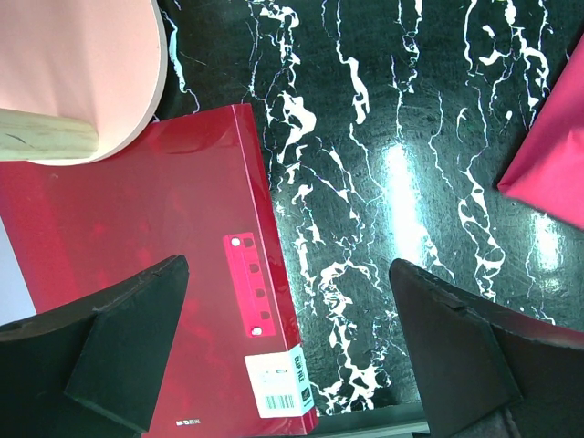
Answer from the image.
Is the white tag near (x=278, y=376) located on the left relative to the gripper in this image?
yes
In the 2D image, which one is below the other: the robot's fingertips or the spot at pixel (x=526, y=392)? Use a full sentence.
In the 2D image, the spot at pixel (x=526, y=392) is below the robot's fingertips.
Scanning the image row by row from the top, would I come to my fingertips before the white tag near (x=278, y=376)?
Yes.
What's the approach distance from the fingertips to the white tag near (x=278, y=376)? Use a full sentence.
Measured along the approach axis, the fingertips are short of the white tag near (x=278, y=376) by 0.024 metres.
